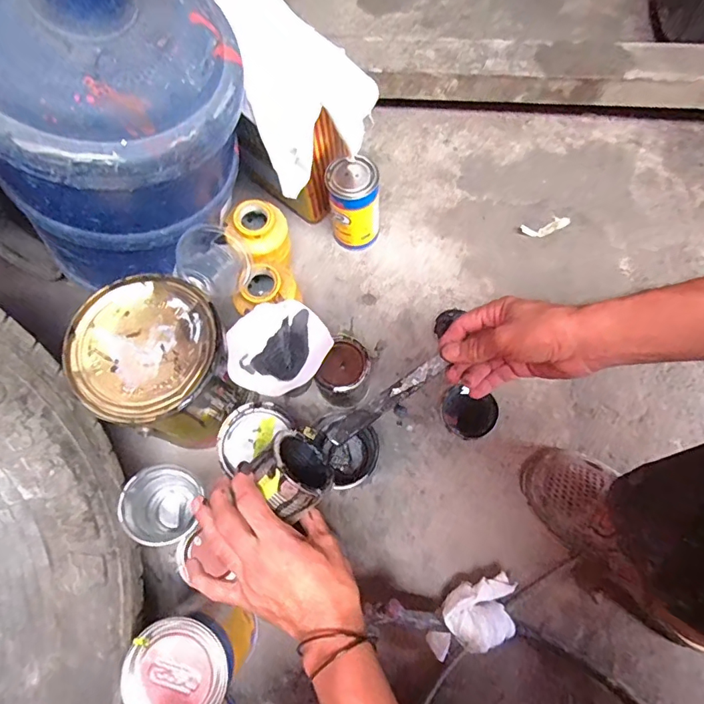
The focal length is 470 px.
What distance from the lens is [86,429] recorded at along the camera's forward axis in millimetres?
497

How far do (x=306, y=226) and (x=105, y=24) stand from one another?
427 mm

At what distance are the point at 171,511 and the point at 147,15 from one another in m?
0.550

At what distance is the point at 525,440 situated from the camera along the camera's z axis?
2.133ft

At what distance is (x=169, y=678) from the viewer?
1.576 ft

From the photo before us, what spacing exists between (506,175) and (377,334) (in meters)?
0.358

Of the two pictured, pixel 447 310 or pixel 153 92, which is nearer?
pixel 153 92

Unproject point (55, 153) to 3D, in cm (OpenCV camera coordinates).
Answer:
(-23.7, -15.8, 37.9)

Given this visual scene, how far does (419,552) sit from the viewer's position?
61.3 centimetres

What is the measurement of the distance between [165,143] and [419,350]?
0.428 metres

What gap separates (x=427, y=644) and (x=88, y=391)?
19.56 inches

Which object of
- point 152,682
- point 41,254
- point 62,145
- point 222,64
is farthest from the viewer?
point 41,254

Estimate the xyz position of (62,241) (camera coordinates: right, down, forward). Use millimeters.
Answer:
(-318, -121, 522)

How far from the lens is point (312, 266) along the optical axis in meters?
0.756

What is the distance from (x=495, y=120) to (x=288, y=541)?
748 millimetres

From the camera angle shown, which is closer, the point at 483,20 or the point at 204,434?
the point at 204,434

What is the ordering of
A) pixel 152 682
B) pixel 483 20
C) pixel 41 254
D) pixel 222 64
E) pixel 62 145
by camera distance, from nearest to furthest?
pixel 62 145 → pixel 222 64 → pixel 152 682 → pixel 41 254 → pixel 483 20

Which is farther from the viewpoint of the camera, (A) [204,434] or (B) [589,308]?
(A) [204,434]

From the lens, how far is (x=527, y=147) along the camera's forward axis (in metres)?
0.805

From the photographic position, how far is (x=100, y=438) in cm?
51.4

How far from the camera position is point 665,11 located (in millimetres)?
868

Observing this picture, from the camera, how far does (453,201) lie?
0.790 meters

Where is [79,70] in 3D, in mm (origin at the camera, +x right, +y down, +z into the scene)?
(-212, -218, 368)
